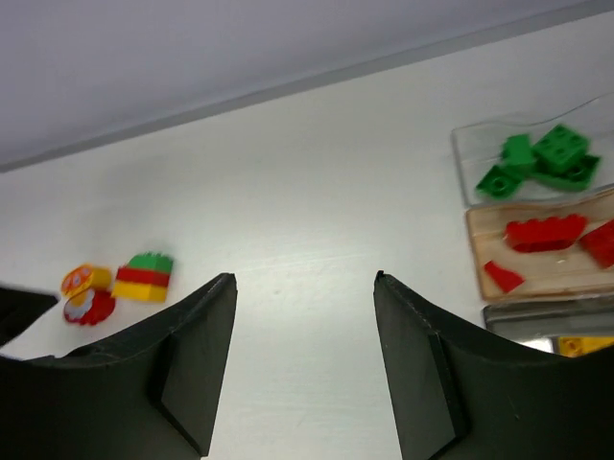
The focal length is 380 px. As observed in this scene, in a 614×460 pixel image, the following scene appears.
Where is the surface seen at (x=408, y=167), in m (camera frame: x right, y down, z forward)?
(0.118, -0.069, 0.426)

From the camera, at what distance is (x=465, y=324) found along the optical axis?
0.091 m

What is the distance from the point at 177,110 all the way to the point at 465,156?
17.19 inches

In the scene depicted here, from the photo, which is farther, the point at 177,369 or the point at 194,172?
the point at 194,172

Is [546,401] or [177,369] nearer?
[546,401]

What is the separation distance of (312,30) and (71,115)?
430 millimetres

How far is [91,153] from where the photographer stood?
2.101ft

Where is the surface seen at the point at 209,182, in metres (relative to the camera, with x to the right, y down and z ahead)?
(-0.130, -0.064, 0.525)

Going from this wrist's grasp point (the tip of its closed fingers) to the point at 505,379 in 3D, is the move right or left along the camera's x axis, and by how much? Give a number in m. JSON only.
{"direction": "right", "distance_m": 0.027}

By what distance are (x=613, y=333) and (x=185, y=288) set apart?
1.475 feet

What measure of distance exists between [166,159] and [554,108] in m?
0.501

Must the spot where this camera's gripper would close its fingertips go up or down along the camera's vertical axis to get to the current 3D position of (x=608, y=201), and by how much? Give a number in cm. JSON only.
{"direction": "up", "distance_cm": 4.4}

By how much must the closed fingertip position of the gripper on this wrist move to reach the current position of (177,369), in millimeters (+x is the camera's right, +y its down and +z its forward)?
(-29, 12, -63)

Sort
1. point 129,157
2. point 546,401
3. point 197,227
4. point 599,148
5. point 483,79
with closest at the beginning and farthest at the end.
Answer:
point 546,401 < point 599,148 < point 483,79 < point 197,227 < point 129,157

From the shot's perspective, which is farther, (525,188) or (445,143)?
(445,143)

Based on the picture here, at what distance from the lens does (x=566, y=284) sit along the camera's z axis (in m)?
0.336

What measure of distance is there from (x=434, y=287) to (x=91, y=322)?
447 millimetres

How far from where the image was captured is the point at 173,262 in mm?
509

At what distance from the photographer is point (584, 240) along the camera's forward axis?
0.329 m

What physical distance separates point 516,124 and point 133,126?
1.861 ft

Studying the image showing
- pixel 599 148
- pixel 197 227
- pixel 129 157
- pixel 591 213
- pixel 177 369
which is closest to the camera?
pixel 177 369

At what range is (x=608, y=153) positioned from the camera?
35.5 cm

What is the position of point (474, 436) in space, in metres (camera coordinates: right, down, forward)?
(0.029, 0.035, 0.063)

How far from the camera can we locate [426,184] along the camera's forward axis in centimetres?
41.3

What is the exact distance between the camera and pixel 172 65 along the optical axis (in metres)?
0.518

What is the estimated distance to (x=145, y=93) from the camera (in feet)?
1.877

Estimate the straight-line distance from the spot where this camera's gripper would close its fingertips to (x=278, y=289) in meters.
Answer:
0.298
